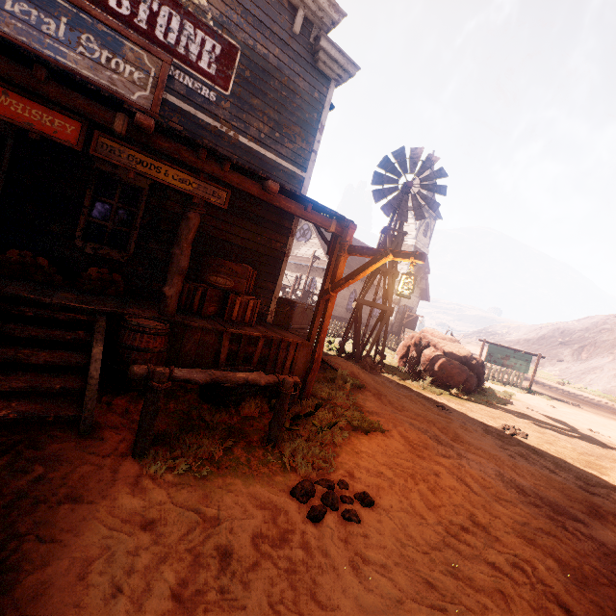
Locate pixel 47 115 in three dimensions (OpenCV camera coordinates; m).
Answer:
(-3.20, -2.36, 3.79)

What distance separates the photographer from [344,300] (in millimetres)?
29984

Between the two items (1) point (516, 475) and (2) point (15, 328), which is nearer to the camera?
(2) point (15, 328)

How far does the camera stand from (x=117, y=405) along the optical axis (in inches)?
154

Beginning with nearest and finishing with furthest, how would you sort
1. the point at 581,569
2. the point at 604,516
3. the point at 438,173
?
the point at 581,569, the point at 604,516, the point at 438,173

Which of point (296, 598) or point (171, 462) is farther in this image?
point (171, 462)

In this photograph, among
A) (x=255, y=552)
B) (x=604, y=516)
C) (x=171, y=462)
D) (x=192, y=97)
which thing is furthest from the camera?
(x=192, y=97)

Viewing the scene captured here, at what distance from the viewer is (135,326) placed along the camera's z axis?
419 cm

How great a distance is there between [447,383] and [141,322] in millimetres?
10455

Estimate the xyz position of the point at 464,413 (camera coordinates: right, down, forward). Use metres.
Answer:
(4.37, 2.94, 8.60)

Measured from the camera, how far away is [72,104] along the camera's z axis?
3.82 m

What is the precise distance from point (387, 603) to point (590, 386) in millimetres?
47110

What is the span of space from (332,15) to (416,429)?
9.73 m

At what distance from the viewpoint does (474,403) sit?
10281mm

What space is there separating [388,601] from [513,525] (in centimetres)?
238

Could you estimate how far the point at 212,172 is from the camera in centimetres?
489

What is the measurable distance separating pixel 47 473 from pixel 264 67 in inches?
327

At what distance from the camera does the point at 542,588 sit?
277cm

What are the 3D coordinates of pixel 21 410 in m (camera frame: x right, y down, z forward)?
(-2.76, 0.99, 2.97)

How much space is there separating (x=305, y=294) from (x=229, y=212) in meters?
17.9

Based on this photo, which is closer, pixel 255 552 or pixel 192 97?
pixel 255 552

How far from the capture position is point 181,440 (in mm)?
3451

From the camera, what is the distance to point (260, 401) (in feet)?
16.5
